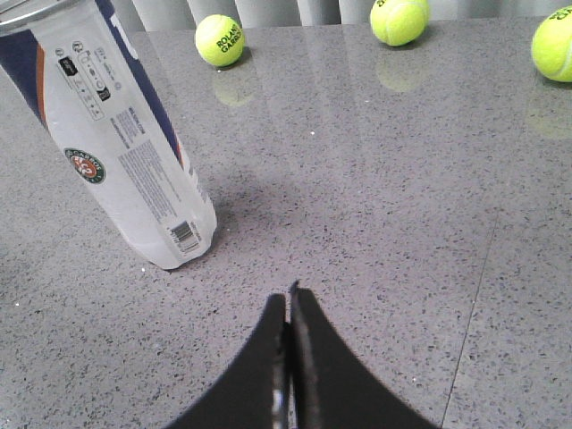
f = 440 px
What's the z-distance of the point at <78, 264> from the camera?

38.6 cm

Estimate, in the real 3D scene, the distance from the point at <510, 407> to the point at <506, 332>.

4.1 cm

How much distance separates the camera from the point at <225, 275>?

33.0 cm

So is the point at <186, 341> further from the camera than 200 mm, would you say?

Yes

